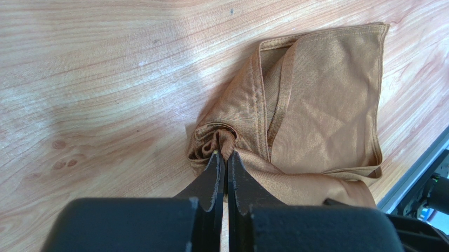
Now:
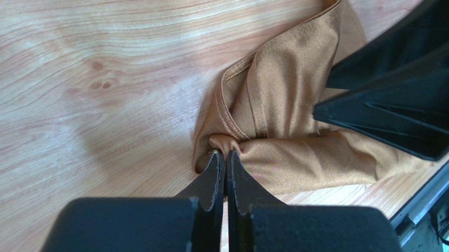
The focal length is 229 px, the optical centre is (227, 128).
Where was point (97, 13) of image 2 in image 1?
[51, 86]
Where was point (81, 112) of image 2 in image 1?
[46, 196]
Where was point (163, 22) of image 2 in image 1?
[132, 83]
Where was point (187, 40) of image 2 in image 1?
[161, 97]
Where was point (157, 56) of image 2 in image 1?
[127, 121]
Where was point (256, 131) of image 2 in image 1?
hidden
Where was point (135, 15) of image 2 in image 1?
[97, 80]
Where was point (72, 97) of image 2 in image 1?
[33, 183]
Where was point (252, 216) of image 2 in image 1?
on the gripper
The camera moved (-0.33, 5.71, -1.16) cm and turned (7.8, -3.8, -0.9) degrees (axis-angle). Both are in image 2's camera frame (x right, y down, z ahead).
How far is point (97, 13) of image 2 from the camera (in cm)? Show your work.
Match in image 1: (51, 86)
Lens distortion: small
With the camera's turn undone = (51, 86) rotated by (-7.8, 3.8, 0.9) degrees = (77, 116)
Parallax in y = 116 - 13 = 103 px
Pixels from centre = 116 - 128 = -12 px
Depth = (focal length * move down - pixels from centre * move ahead) / parallax = (229 * 5.71 - (-12) * (-1.16)) / 103 = (1307.59 - 13.92) / 103 = 1293.67 / 103 = 12.6 cm
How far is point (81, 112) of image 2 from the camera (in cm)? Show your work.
Match in image 1: (46, 196)
Lens distortion: small
With the camera's turn undone = (46, 196) rotated by (-7.8, 3.8, 0.9) degrees = (60, 224)
Parallax in y = 224 - 112 = 112 px
Pixels from centre = 224 - 128 = 96 px
Depth = (focal length * move down - pixels from centre * move ahead) / parallax = (229 * 5.71 - 96 * (-1.16)) / 112 = (1307.59 - (-111.36)) / 112 = 1418.95 / 112 = 12.7 cm
